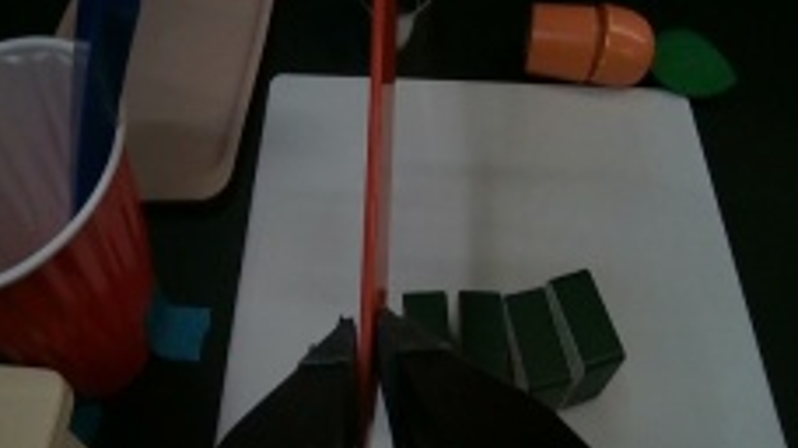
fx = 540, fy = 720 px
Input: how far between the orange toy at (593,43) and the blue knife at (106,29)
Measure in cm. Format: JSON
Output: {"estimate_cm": 27.7}
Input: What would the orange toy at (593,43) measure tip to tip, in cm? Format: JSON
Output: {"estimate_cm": 7.4}
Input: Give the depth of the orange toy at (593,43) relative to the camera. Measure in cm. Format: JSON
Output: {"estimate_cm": 32.9}
